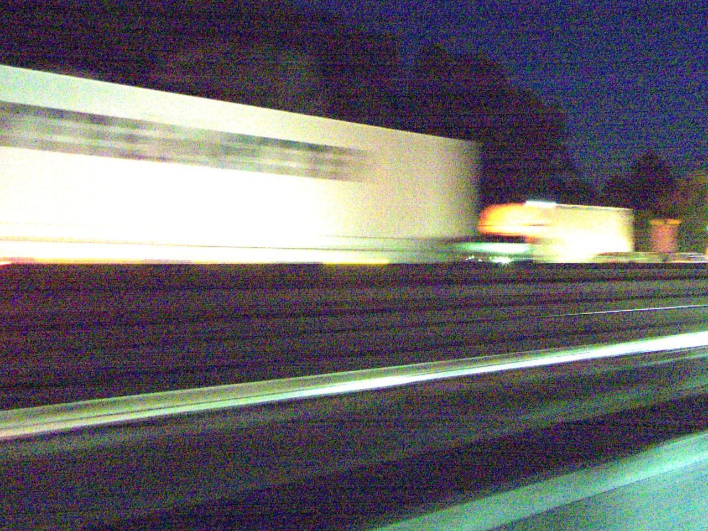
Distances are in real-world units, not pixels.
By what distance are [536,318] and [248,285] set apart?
8.91 ft

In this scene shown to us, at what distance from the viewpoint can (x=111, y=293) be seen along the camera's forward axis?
3419mm

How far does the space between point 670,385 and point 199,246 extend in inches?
327

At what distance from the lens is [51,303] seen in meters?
3.27

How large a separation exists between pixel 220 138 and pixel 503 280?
746 cm

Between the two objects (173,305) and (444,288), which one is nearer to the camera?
(173,305)

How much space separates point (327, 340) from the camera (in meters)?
4.06

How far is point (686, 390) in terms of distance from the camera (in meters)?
5.42

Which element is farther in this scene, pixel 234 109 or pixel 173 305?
pixel 234 109

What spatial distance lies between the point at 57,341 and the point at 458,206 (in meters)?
11.2

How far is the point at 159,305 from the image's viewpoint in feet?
11.5

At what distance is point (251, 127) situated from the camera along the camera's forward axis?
11.1 meters

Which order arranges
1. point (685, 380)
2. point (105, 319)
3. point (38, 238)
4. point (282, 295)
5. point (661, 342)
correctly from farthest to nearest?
1. point (38, 238)
2. point (661, 342)
3. point (685, 380)
4. point (282, 295)
5. point (105, 319)

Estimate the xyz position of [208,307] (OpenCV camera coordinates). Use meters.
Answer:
(-0.96, 0.26, 3.72)

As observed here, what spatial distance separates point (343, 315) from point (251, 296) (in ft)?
2.48

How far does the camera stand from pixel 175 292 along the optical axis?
141 inches

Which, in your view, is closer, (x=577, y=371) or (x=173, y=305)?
(x=173, y=305)

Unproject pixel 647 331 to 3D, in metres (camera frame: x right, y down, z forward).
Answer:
(3.27, 0.70, 5.87)

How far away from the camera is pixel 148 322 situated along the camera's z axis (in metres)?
3.52

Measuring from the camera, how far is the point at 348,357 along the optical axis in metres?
4.21

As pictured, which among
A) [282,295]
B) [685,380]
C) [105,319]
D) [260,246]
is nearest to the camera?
[105,319]

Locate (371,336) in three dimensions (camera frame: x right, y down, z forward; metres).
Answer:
(0.14, 0.52, 4.19)

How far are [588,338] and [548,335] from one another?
53cm
